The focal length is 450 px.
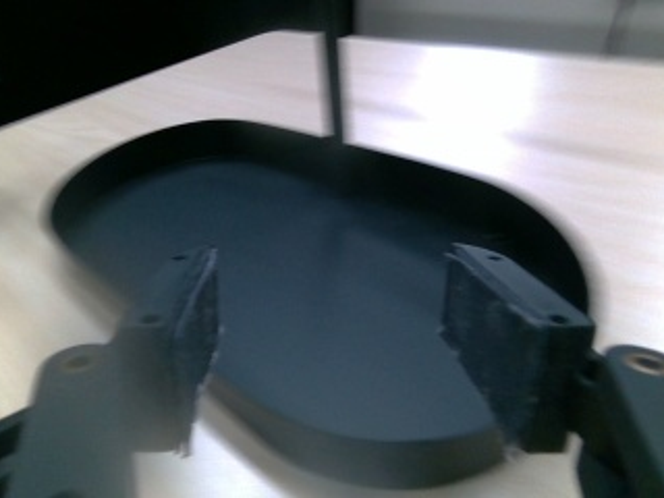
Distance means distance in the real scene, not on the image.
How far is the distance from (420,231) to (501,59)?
31.6 cm

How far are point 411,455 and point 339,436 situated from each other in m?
0.021

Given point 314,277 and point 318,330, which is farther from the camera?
point 314,277

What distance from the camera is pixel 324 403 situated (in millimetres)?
168

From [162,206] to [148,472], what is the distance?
180 mm

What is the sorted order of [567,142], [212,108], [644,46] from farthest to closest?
[644,46] → [212,108] → [567,142]

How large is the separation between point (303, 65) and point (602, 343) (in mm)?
443

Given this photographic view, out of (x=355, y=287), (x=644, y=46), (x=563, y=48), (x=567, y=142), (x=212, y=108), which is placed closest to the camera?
(x=355, y=287)

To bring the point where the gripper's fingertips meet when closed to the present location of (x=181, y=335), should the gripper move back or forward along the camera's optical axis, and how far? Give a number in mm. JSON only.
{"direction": "back", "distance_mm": 43}

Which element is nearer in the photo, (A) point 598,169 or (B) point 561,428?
(B) point 561,428

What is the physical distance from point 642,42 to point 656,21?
0.051 m

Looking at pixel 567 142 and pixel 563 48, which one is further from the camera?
pixel 563 48

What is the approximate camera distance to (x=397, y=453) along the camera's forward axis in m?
0.127

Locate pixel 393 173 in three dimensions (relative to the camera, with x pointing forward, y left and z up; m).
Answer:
(0.254, -0.033, 0.042)

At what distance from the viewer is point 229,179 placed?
30.9cm

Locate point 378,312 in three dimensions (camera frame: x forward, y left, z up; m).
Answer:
(0.201, -0.020, -0.028)

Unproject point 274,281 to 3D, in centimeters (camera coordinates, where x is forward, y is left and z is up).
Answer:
(22.2, 2.9, -1.6)

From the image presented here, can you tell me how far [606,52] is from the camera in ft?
4.178

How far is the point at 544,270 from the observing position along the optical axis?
0.209m

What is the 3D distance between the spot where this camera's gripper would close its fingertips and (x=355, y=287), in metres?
0.103

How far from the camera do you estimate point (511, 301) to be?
0.255 ft

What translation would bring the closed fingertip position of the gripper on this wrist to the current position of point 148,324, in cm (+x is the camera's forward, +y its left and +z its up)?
(-4.6, 2.7, -0.5)

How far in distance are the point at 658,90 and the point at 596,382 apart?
1.302 ft

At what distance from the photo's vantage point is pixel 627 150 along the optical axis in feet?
0.991

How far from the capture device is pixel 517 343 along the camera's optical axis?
0.075 m

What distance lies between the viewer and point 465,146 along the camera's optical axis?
325 millimetres

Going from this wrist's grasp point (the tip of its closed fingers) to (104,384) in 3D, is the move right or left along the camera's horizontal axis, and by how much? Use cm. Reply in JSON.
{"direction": "left", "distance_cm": 3.0}
